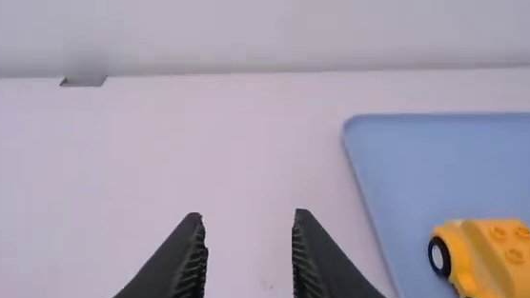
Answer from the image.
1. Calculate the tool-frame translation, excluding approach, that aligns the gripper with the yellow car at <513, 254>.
It needs 17.2 centimeters right and 12.6 centimeters down.
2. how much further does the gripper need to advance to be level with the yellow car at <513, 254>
About 10.1 centimeters, forward only.
